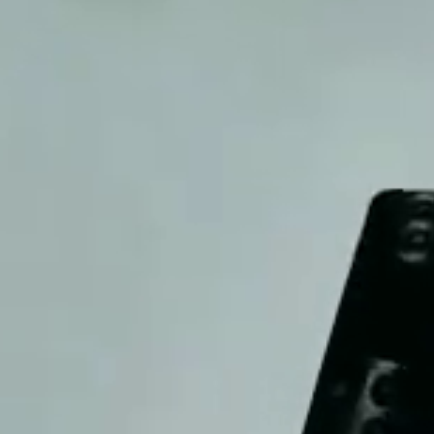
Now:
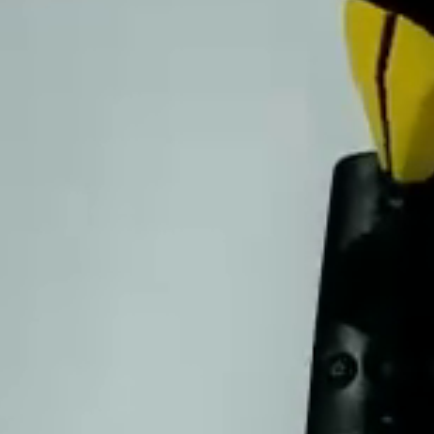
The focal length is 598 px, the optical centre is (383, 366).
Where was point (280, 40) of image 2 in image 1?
out of view
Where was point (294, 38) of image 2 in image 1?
out of view
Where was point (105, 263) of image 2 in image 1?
out of view
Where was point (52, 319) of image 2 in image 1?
out of view
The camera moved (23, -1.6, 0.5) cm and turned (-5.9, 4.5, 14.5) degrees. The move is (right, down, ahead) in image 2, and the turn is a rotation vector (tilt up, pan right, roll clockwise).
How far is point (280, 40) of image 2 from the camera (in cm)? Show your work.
Same point in image 1: out of view, so can't triangulate
Estimated depth ~ 20.2 cm
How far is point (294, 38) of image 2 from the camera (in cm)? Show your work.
Same point in image 1: out of view, so can't triangulate
Estimated depth ~ 20.3 cm
